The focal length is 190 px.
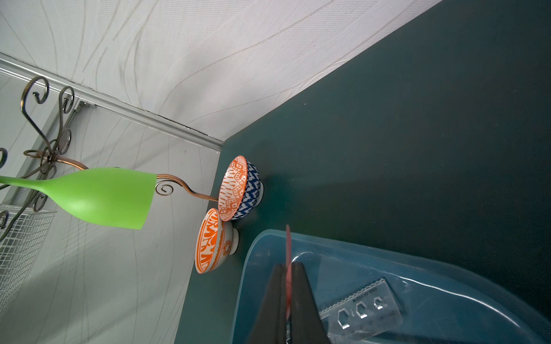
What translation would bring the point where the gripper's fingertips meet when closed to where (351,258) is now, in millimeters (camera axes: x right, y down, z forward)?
(73, 37, 106)

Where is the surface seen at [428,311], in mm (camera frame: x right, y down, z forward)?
(112, 101, 145)

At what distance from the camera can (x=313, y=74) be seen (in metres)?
0.34

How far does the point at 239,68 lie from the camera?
36.5 cm

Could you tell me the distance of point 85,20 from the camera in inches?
12.66

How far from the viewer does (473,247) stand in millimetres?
136

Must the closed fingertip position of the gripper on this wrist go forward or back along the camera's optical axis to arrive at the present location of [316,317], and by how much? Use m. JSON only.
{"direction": "back", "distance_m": 0.029}

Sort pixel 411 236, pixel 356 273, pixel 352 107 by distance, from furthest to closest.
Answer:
1. pixel 352 107
2. pixel 356 273
3. pixel 411 236

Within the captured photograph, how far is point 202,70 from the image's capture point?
384 mm

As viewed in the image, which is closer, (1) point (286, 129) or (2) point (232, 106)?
(1) point (286, 129)

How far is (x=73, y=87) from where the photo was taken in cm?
46.9

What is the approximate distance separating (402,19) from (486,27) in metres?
0.10

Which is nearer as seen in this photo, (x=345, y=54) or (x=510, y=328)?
(x=510, y=328)

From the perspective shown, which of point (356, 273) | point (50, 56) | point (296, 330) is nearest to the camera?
point (296, 330)

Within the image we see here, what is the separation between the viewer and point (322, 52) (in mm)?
305

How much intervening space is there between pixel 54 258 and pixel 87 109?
13.13 inches

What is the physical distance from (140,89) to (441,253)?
24.11 inches

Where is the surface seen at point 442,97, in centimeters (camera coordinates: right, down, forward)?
(15.2, -6.2, 18.0)

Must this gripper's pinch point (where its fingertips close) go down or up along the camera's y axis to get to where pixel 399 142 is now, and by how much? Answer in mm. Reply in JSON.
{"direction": "up", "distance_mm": 76}

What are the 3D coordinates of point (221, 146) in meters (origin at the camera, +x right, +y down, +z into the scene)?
(-0.204, -0.073, 0.671)

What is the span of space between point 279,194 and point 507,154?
0.26m

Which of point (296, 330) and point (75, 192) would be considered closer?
point (296, 330)

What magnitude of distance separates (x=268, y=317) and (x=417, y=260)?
13.0 centimetres

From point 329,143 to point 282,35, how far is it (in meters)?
0.17

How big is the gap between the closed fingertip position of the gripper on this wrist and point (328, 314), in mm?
151

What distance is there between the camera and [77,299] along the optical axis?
0.44m

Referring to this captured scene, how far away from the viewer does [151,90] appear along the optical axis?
465mm
